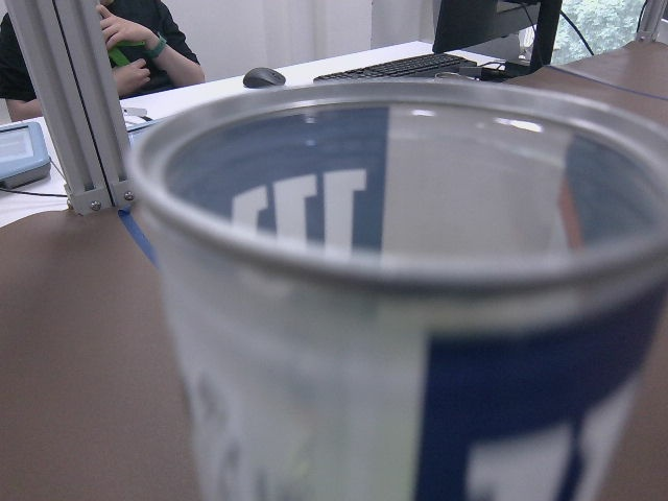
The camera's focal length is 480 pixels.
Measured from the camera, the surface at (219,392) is 16.4 cm away.
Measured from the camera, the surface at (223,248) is 15.3 cm away.
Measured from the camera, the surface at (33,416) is 28.2 cm away.
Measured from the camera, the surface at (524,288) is 17.1 cm away.
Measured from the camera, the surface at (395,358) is 14.3 cm away.
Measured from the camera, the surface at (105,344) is 33.0 cm away.
